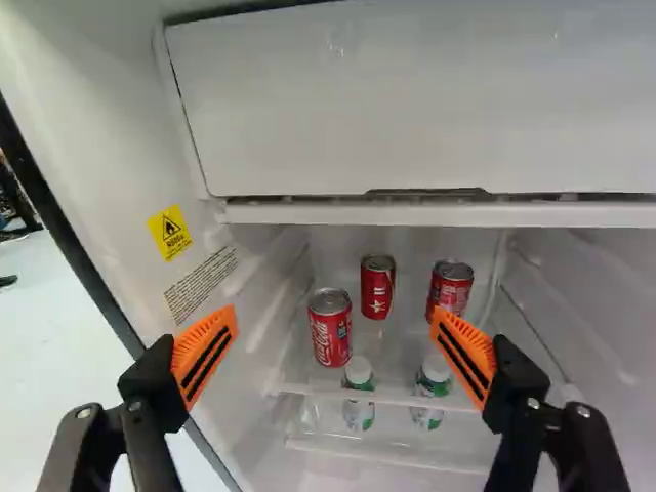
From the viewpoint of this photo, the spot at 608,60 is five inches away.
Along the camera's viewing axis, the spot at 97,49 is five inches out.
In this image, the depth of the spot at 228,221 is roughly nine inches.
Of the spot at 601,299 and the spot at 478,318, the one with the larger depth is the spot at 478,318.
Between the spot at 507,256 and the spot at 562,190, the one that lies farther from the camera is the spot at 507,256.
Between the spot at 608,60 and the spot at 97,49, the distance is eleven inches.
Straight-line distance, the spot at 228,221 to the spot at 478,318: twenty-one inches.
